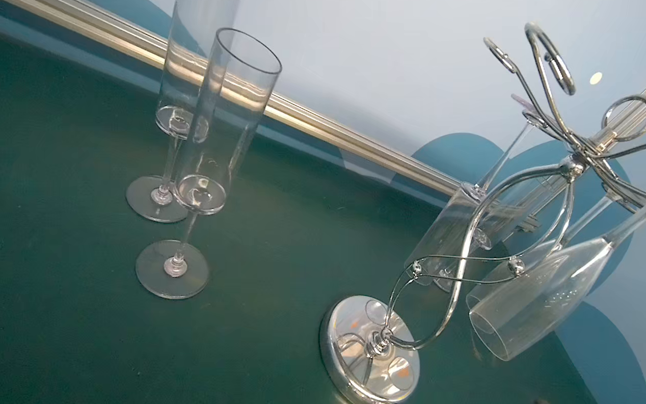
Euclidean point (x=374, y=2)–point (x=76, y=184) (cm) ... 45.1
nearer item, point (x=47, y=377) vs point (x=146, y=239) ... point (x=47, y=377)
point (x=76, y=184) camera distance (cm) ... 39.5
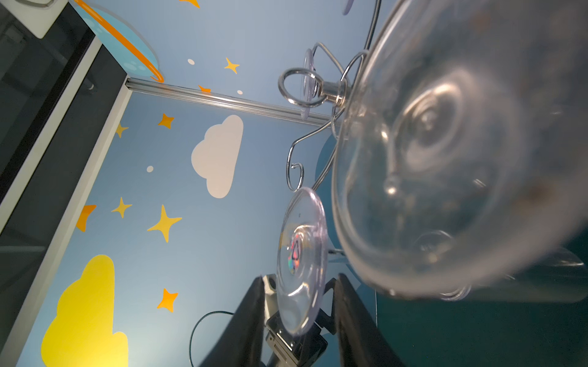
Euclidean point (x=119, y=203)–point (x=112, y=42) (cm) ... 46.5
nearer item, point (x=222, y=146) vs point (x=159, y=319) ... point (x=159, y=319)
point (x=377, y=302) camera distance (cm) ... 62.2
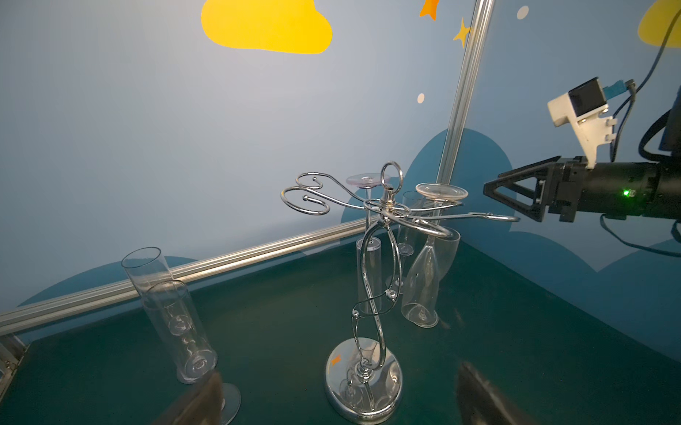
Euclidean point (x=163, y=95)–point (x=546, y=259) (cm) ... 95.1
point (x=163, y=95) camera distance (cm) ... 45.8
